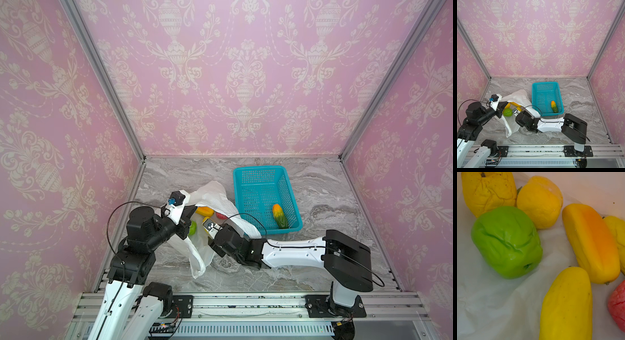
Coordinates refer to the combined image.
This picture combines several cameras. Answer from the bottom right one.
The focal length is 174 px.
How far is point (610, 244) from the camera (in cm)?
22.6
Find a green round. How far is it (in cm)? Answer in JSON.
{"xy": [507, 242], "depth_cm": 17.9}
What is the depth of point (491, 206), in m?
0.22
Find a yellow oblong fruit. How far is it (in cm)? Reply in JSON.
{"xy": [564, 332], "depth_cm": 15.5}
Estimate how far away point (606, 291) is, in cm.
24.5
